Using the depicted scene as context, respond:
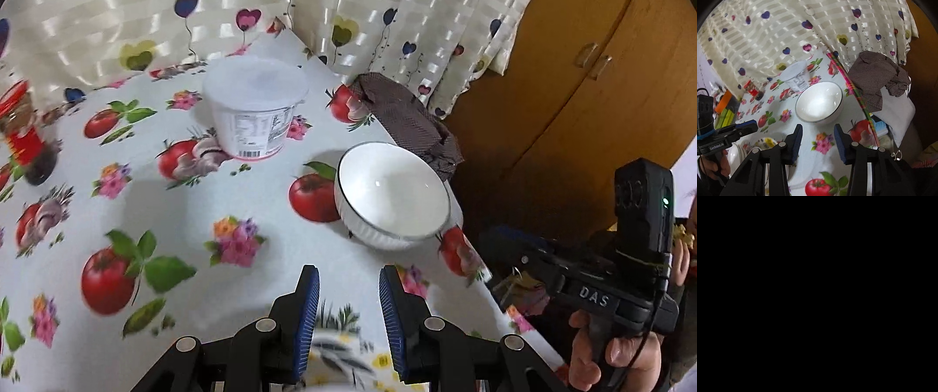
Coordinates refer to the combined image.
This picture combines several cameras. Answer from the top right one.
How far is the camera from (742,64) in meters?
0.428

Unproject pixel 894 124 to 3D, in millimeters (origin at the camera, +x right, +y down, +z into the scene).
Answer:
(381, 111, 328)

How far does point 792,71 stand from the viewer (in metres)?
0.318

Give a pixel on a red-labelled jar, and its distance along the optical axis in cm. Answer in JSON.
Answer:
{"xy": [753, 90], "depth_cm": 45.3}

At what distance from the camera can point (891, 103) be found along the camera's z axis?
372 millimetres

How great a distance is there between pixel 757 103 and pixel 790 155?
1.812 feet

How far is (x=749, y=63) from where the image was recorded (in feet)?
1.460

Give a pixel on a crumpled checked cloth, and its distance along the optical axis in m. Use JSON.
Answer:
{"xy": [877, 78], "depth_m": 0.406}

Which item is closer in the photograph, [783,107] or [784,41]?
[783,107]

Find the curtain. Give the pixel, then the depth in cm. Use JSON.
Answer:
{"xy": [772, 37], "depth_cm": 37.7}

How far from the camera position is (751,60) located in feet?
1.439

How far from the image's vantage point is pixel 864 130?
0.183 meters

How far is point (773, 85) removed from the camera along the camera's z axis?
1.763 feet

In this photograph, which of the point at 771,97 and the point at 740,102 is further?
the point at 740,102

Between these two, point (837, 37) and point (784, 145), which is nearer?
point (784, 145)

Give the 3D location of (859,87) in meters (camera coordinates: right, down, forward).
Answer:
(0.231, -0.080, 0.461)

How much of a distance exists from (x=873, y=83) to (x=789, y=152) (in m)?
0.494

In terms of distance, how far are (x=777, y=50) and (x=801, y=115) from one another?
0.452 meters

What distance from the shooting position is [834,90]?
0.229 m

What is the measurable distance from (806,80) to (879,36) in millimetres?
591
